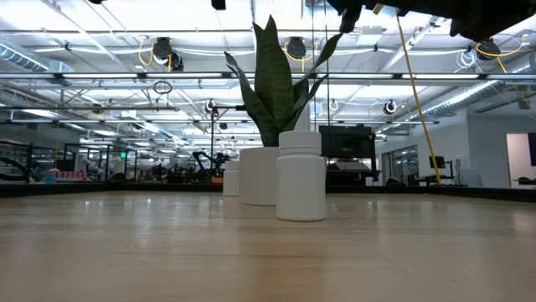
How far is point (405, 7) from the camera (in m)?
0.336
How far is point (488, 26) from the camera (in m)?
0.335
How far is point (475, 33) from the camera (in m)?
0.352
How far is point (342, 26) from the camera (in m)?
0.400
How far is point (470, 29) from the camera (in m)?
0.351
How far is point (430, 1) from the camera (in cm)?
32.0
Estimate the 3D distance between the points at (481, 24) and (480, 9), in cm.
3.3
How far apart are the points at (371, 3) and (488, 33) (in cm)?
15.3
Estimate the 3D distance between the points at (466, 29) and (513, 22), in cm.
4.7
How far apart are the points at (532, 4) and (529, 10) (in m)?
0.011
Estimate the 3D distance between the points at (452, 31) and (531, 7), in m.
0.083
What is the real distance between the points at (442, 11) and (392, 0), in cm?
6.1
